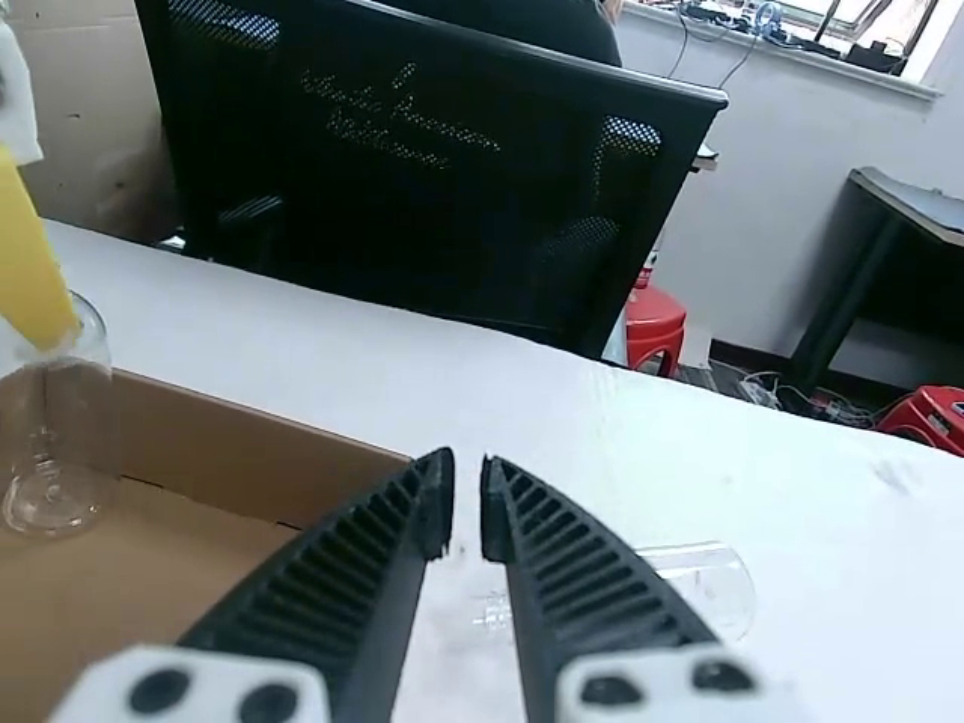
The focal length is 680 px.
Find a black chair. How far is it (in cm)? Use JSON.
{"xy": [422, 195], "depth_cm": 57.0}
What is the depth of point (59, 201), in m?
0.952
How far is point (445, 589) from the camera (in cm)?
27.8
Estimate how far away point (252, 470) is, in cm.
24.7
